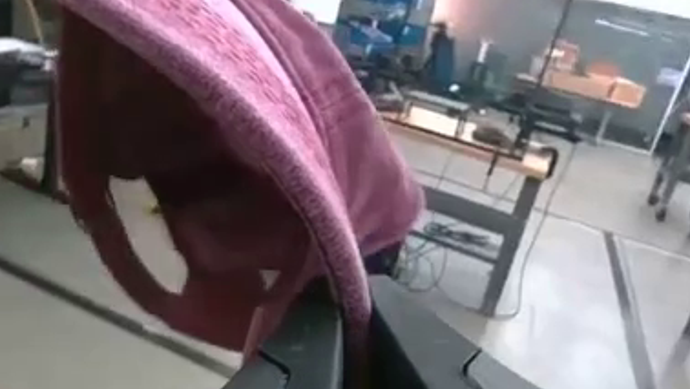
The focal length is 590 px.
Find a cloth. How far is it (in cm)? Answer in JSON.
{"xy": [212, 105], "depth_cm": 8.5}
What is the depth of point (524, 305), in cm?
314.1
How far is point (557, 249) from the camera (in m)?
3.97
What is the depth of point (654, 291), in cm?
360.8
